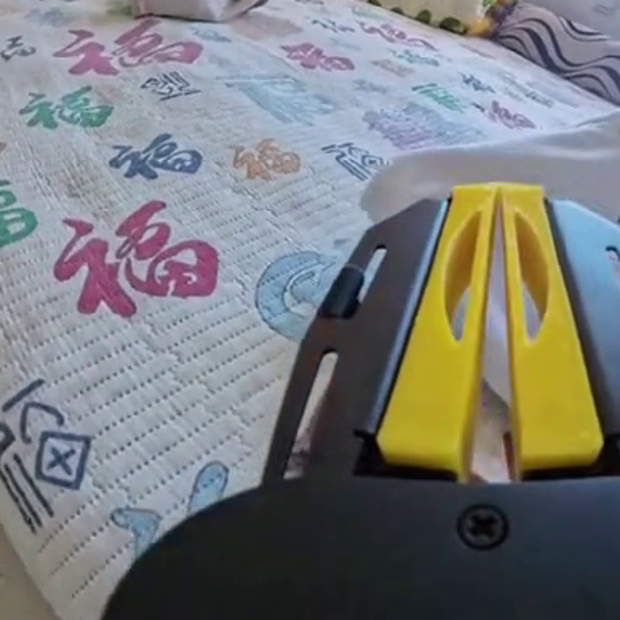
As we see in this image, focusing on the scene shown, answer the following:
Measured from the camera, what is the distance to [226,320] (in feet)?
1.068

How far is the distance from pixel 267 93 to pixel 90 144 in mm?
262

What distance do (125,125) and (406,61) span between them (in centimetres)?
62.2

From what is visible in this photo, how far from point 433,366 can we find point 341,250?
331 millimetres

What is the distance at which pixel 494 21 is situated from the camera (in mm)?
1367

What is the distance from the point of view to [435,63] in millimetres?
864

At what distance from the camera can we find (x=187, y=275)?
347 millimetres

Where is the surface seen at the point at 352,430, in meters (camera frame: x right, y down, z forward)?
(0.006, 0.020, 0.074)

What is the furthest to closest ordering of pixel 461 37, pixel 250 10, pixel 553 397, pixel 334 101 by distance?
pixel 461 37
pixel 250 10
pixel 334 101
pixel 553 397

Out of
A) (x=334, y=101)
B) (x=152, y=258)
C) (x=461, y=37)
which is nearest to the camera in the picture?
(x=152, y=258)

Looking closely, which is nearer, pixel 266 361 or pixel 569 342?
pixel 569 342

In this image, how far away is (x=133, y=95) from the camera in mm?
523

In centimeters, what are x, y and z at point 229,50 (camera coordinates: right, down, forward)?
(-16.1, -40.4, 67.5)

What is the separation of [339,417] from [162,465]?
0.661 ft

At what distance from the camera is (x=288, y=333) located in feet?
1.081

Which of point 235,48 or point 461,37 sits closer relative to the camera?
point 235,48

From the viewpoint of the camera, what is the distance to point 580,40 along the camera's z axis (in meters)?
1.199

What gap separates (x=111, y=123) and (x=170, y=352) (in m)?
0.312

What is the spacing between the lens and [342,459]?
7.2 cm

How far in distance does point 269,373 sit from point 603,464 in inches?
9.85

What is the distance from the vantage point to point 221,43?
68.6 cm

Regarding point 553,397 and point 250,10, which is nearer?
point 553,397

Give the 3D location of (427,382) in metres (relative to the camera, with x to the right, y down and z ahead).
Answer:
(0.019, 0.013, 0.076)
